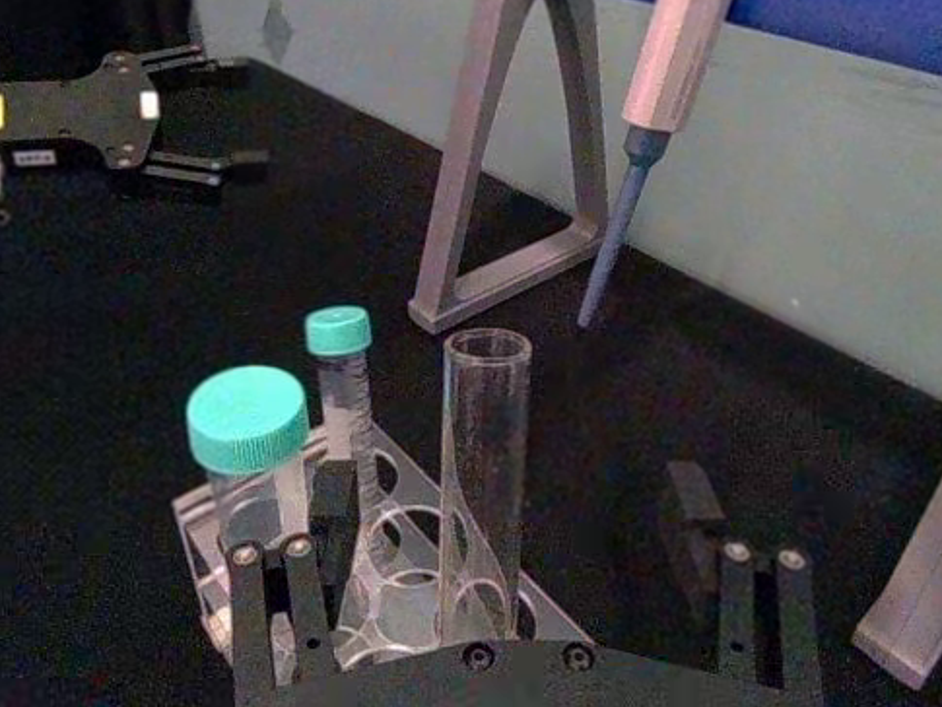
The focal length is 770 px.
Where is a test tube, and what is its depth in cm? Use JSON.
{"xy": [484, 360], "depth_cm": 15.1}
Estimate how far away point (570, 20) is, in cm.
42.7
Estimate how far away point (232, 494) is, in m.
0.225
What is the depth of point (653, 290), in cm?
50.3
